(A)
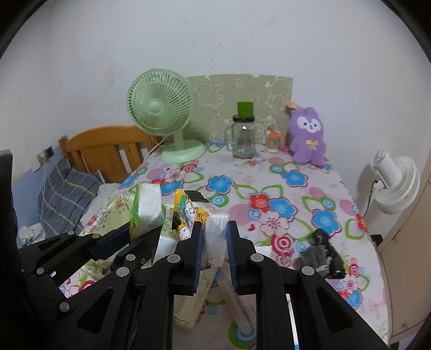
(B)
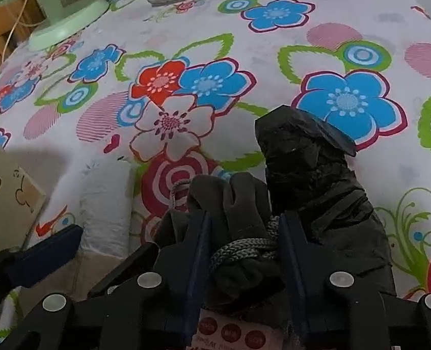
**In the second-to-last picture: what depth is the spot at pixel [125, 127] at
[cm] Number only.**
69.5

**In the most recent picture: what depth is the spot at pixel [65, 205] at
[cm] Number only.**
20.6

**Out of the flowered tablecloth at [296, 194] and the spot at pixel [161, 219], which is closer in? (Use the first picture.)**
spot at pixel [161, 219]

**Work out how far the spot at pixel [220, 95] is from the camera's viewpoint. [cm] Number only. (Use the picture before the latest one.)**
57.1

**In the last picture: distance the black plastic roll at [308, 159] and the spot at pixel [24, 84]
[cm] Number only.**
41.6

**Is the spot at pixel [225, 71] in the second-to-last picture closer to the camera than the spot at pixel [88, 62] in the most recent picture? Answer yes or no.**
No

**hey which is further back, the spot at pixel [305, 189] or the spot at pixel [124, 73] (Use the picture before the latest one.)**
spot at pixel [124, 73]

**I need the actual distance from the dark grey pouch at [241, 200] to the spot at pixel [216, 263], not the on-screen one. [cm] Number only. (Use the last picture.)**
2.6

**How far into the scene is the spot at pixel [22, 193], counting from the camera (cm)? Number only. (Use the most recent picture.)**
18.9

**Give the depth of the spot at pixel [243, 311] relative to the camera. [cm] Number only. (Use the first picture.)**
18.9

